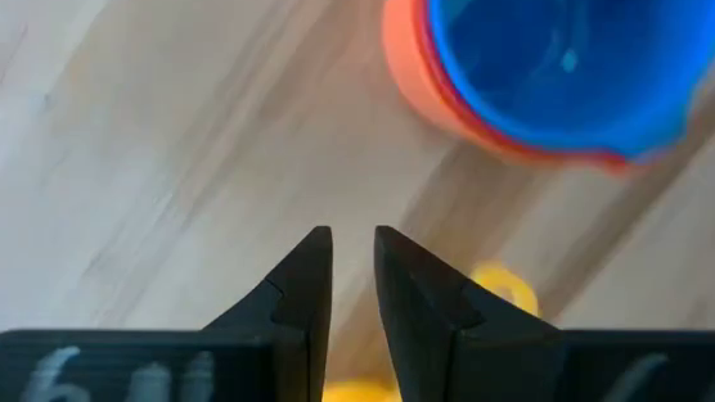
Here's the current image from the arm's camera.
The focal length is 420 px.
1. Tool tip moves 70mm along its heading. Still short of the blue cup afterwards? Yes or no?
No
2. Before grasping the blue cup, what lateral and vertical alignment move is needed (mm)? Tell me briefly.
Move the gripper 80mm to the right and 56mm up.
